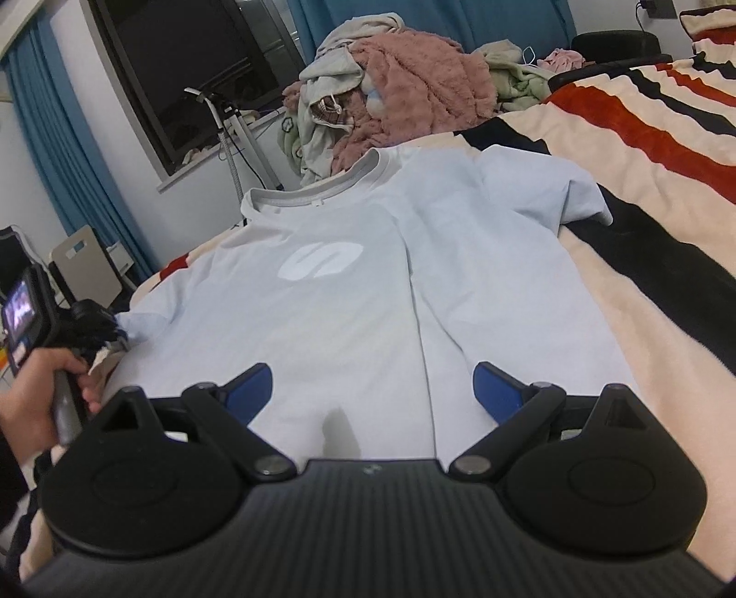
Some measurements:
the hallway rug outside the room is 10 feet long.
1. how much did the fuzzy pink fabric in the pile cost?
can't tell from the photo
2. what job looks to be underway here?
handling or folding a shirt
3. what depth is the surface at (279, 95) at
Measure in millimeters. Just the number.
1528
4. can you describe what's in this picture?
a pale shirt is spread out on a striped blanket in front of a black gripper, with a hand holding another device at the left and a pile of fabrics, a window and blue curtains behind.
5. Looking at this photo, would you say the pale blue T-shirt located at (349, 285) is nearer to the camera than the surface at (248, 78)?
yep
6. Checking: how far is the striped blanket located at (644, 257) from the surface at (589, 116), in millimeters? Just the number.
339
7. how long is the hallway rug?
the hallway rug is 10 feet long.
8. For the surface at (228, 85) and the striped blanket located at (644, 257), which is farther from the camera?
surface at (228, 85)
